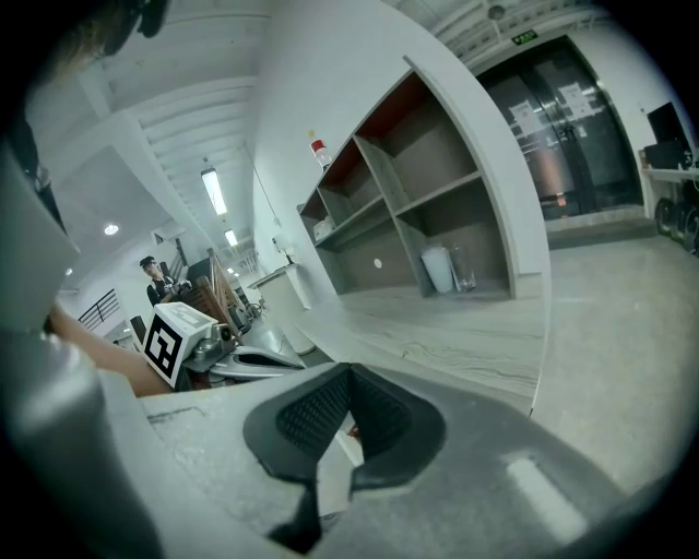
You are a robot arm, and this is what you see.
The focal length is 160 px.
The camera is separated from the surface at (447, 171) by 0.375 metres.
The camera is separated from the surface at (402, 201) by 0.474 metres.
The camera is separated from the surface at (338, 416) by 0.085 metres.
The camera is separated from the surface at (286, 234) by 1.716 metres.
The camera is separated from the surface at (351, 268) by 0.998 metres.
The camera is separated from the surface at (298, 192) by 1.111 metres.
